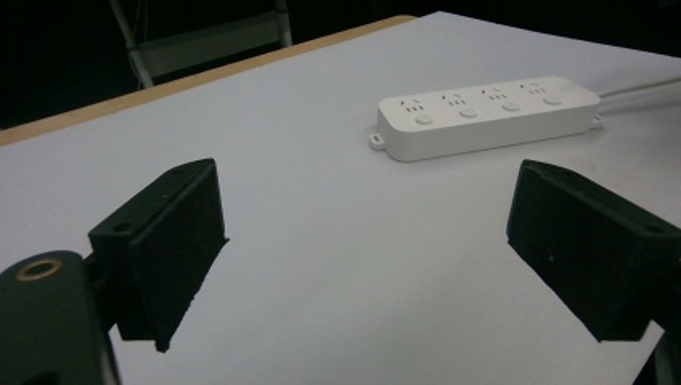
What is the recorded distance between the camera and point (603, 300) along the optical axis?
72mm

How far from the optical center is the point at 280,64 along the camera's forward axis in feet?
1.752

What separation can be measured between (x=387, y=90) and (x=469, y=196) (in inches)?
8.35

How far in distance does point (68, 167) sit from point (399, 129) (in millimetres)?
325

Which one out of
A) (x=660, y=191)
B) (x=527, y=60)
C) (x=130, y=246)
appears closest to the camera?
(x=130, y=246)

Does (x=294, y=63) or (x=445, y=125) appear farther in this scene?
(x=294, y=63)

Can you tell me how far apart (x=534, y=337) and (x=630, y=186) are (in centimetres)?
17.4

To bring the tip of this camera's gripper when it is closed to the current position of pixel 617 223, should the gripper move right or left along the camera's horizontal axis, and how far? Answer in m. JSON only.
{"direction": "right", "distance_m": 0.045}

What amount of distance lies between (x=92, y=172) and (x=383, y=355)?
32.1 cm

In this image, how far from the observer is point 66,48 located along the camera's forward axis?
1.480 m

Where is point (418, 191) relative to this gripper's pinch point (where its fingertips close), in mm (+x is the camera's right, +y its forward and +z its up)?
(53, 173, 3)

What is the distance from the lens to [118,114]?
0.431m

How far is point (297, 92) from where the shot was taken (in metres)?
0.450

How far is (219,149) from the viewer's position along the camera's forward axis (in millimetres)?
353

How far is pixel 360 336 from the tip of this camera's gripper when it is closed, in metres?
0.113

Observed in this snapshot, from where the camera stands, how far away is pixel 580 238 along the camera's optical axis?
0.253ft

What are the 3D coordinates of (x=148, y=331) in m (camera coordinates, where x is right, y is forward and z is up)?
(-0.039, 0.070, -0.028)

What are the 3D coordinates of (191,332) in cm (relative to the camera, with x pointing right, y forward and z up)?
(-8.6, 20.0, -8.1)

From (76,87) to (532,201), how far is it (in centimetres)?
198.9

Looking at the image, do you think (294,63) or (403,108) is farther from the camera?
(294,63)

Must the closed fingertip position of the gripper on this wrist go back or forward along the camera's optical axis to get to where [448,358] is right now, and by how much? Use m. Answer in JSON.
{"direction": "forward", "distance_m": 0.069}

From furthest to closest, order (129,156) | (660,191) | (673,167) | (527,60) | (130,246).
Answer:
(527,60) → (129,156) → (673,167) → (660,191) → (130,246)

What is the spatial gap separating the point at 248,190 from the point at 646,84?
0.440 meters

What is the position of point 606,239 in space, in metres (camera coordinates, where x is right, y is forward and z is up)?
(0.054, 0.070, -0.010)

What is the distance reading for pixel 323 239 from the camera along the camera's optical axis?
25.0cm

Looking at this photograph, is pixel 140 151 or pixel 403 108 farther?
pixel 140 151

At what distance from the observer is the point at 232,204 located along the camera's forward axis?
0.940ft
